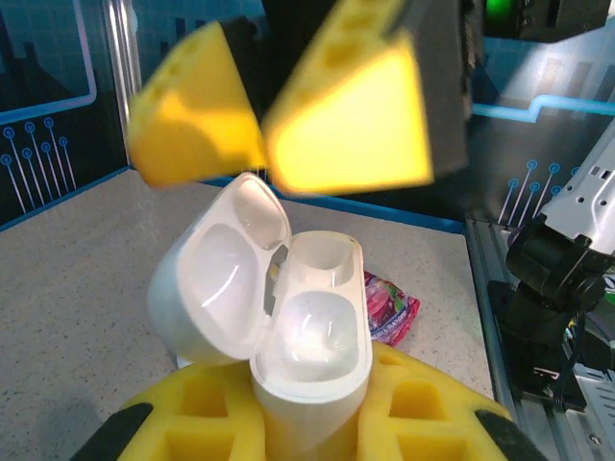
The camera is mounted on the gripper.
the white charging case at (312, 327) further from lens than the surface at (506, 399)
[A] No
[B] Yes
A

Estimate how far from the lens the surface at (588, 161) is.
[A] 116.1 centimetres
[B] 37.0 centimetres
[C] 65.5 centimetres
B

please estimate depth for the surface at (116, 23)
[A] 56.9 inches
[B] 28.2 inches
B

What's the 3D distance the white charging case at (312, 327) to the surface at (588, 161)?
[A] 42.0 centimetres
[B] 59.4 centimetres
A

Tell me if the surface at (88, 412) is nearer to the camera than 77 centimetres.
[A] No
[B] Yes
B

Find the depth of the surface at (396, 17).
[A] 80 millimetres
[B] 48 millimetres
A

